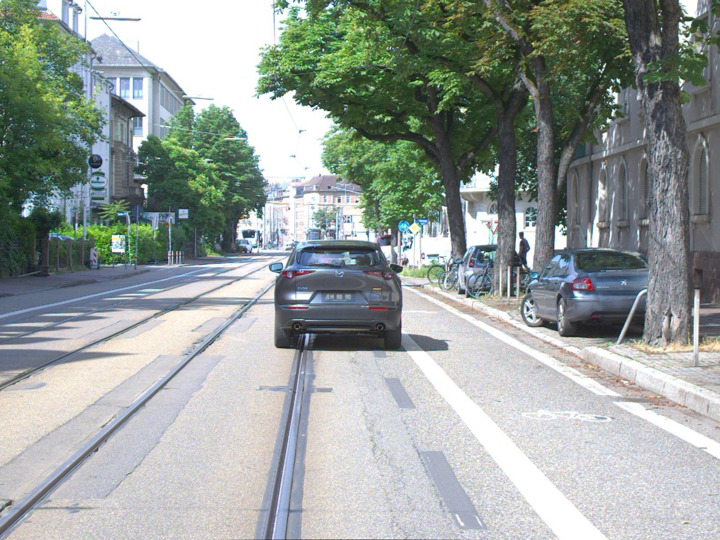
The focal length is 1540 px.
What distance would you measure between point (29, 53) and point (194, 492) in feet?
150

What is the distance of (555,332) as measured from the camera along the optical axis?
26.8 m

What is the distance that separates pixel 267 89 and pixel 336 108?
9.57 ft

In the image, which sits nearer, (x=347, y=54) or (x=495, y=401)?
(x=495, y=401)

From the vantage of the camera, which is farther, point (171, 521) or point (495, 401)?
point (495, 401)

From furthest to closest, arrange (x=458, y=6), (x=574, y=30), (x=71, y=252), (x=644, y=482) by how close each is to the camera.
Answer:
1. (x=71, y=252)
2. (x=458, y=6)
3. (x=574, y=30)
4. (x=644, y=482)

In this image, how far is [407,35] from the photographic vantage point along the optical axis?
37.3 metres

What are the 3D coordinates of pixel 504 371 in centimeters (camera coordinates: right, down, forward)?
(177, 124, 1895)

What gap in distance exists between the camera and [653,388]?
17.5 meters

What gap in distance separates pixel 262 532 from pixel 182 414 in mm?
5495

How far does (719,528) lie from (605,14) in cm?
2088

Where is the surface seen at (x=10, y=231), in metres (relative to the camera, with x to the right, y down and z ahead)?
(-12.26, -1.32, 53.93)

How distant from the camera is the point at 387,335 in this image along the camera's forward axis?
21.2 meters

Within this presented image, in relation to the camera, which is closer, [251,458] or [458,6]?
[251,458]

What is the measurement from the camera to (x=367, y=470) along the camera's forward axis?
1067 centimetres

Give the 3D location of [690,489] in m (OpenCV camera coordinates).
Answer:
(2.18, 1.44, 10.22)

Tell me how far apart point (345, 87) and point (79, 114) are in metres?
10.2

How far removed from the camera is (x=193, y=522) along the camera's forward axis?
27.8ft

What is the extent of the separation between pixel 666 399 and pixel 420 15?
20.5 m

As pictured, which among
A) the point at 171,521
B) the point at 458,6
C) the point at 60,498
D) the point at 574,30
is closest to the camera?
the point at 171,521

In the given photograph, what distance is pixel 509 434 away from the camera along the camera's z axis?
41.5 feet

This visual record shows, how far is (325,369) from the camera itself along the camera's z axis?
18770 mm

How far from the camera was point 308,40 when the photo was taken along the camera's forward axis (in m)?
50.0
